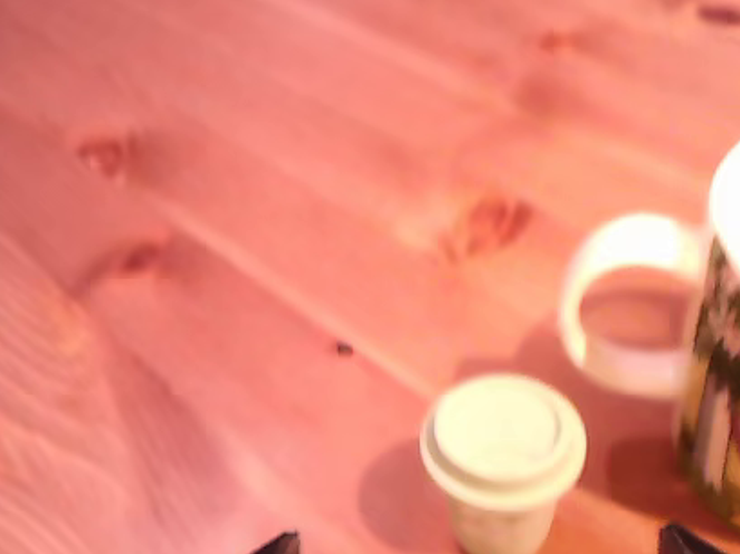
Is the coffee capsule small enough across to fit a 50 millimeters opening?
yes

Which is further into the scene, the coffee capsule or the desk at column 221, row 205?
the desk

Give an estimate of the distance between the desk and the coffee capsule at column 502, row 464.
I get 181 millimeters.

